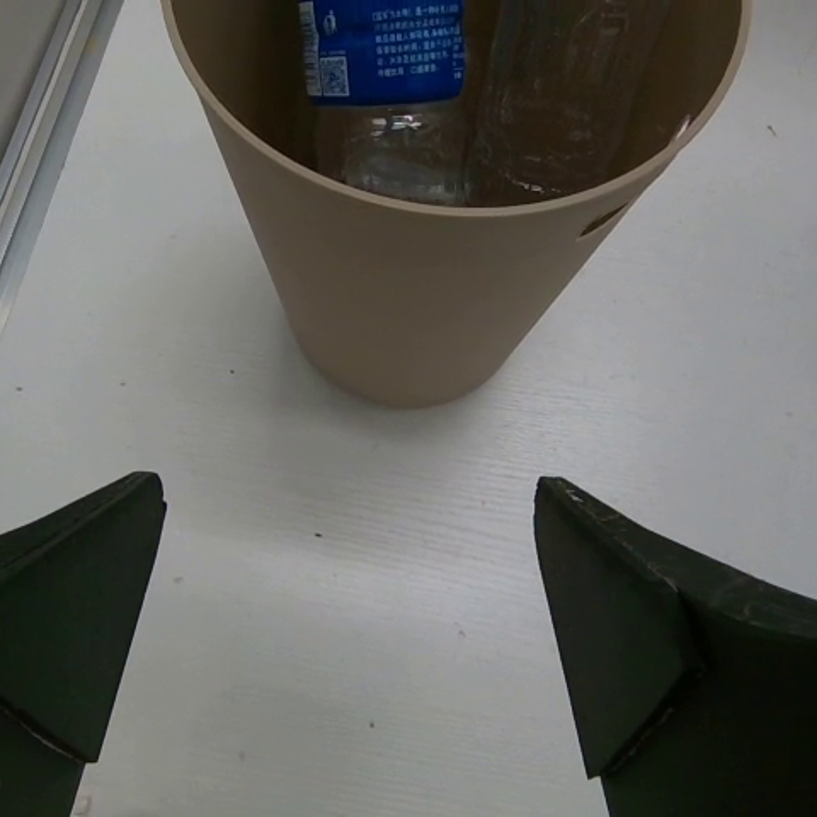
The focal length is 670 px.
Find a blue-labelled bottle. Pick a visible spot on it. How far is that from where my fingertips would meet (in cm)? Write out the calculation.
Where the fingertips would meet: at (344, 490), depth: about 14.9 cm
Blue-labelled bottle: at (383, 60), depth: about 23.3 cm
Forward = object depth - fingertip depth = 23.3 - 14.9 = 8.4 cm
Right of the fingertips: about 1.1 cm
Down from the fingertips: about -14.1 cm
Total distance = sqrt(forward^2 + right^2 + down^2) = sqrt(8.4^2 + 1.1^2 + (-14.1)^2) = 16.4 cm
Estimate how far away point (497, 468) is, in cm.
41.9
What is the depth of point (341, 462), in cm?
41.8
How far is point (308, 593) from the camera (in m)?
0.40
